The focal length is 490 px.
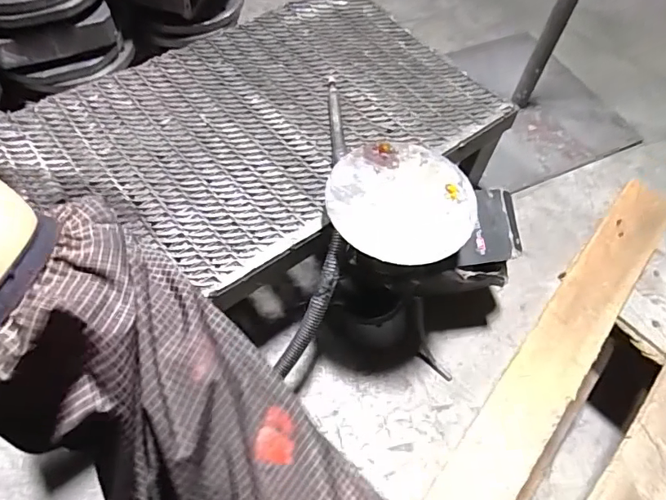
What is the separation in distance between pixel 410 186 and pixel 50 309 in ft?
1.441

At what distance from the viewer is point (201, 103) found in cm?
66.6

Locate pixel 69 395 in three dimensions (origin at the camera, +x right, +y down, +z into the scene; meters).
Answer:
(-0.104, 0.058, 0.194)

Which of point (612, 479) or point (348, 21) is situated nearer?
point (612, 479)

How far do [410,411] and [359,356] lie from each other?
100 mm

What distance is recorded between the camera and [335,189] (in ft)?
1.789

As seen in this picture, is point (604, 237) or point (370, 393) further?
point (370, 393)

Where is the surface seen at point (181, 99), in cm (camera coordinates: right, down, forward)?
(-20.6, -20.5, 66.8)

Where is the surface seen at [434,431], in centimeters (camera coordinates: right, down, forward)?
(13.4, 23.9, 64.5)

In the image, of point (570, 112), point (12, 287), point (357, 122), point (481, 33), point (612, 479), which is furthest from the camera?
point (481, 33)

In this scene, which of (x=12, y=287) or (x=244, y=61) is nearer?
(x=12, y=287)

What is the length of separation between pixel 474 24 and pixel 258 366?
110.4cm

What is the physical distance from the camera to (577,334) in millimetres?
517

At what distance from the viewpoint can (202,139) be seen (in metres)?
0.636

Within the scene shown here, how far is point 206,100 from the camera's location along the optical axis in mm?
668

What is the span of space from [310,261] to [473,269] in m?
0.259

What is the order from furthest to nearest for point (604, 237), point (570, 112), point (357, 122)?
point (570, 112), point (357, 122), point (604, 237)

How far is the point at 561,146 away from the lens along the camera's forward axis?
0.906m

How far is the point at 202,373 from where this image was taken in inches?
8.49

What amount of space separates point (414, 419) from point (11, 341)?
0.565 m

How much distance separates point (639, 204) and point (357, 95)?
386 millimetres

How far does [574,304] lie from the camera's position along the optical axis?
1.751 ft

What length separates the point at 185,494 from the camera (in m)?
0.210
